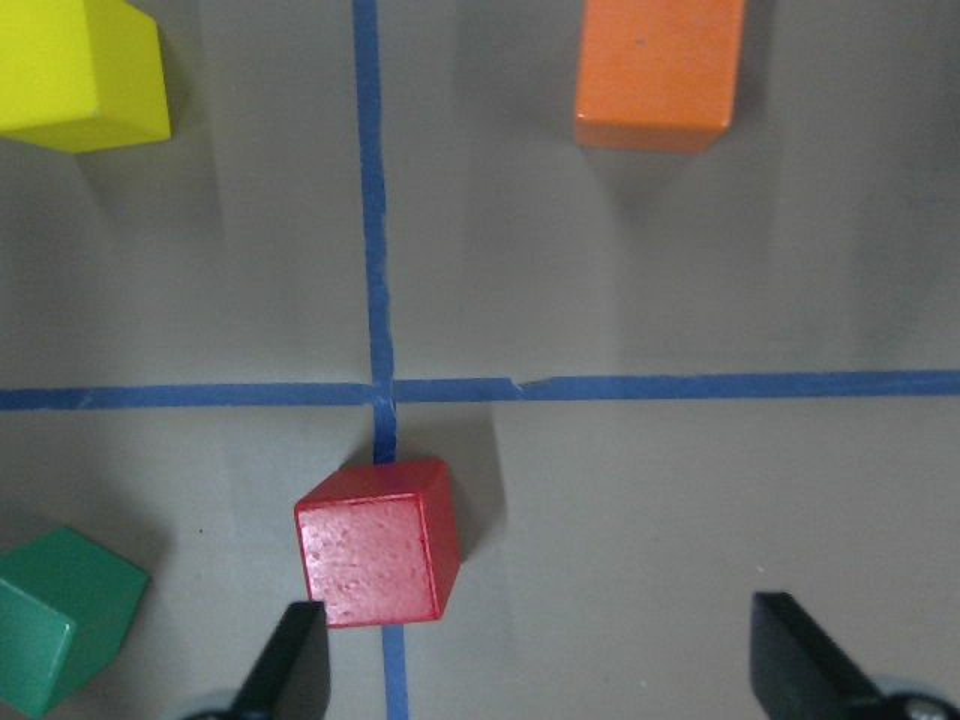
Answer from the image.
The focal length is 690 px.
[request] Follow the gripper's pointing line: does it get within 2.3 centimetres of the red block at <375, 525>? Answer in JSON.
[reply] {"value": false}
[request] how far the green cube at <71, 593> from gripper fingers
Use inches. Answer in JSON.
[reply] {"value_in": 8.8}
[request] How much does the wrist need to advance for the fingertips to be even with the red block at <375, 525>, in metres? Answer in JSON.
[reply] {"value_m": 0.091}
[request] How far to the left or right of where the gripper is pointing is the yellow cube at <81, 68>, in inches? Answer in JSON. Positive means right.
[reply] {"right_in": -6.1}
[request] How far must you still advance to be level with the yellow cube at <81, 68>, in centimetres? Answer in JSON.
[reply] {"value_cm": 10.0}
